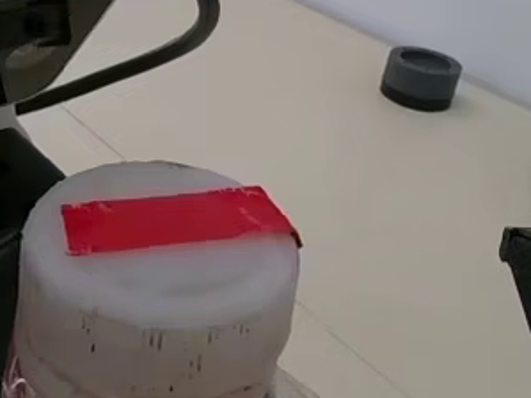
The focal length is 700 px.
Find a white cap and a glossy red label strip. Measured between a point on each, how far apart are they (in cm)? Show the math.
White cap: pixel (148, 345), depth ~ 9.2 cm
Glossy red label strip: pixel (219, 214), depth ~ 10.8 cm
Difference in the image plane ~ 1.9 cm
Depth difference = 10.8 - 9.2 = 1.6 cm
Straight-line distance = sqrt(difference in the image plane**2 + depth difference**2) = sqrt(1.9**2 + 1.6**2) = 2.5 cm
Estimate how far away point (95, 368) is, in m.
0.095
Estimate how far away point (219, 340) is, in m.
0.093
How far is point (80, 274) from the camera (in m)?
0.095
